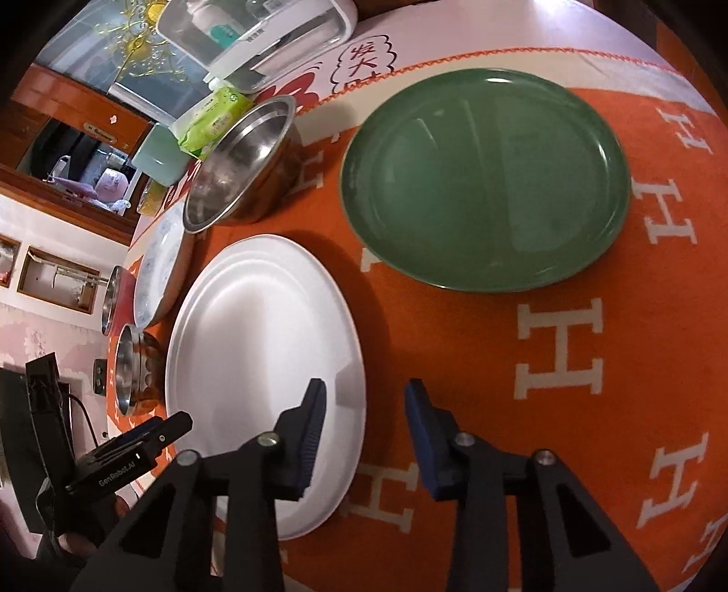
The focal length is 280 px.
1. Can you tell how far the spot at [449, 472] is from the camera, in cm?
6.8 centimetres
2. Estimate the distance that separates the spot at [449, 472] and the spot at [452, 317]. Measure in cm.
8.1 centimetres
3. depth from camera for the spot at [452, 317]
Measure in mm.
133 millimetres
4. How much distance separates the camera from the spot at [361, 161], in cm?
16.6 centimetres
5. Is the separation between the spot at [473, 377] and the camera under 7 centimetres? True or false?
False
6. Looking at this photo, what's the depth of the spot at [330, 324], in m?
0.148 metres
